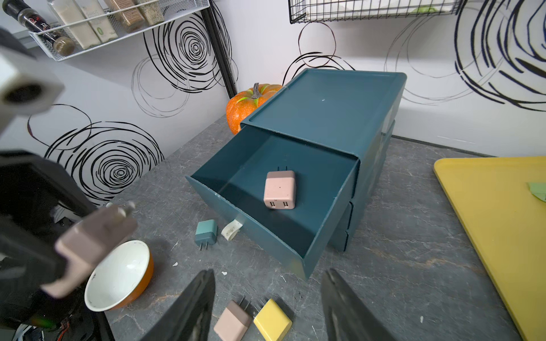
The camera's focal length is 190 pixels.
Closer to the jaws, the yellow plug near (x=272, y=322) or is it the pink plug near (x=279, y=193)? pink plug
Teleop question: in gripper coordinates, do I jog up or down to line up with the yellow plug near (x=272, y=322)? down
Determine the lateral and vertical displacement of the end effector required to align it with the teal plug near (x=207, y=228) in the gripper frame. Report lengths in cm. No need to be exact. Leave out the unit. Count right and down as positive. [-13, 21]
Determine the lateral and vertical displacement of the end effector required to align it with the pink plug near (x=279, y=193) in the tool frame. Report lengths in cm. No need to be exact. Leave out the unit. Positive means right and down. [1, 5]
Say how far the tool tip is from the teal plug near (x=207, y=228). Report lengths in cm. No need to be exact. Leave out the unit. 36
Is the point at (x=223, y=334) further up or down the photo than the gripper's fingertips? down
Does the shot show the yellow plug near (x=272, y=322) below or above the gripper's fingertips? below
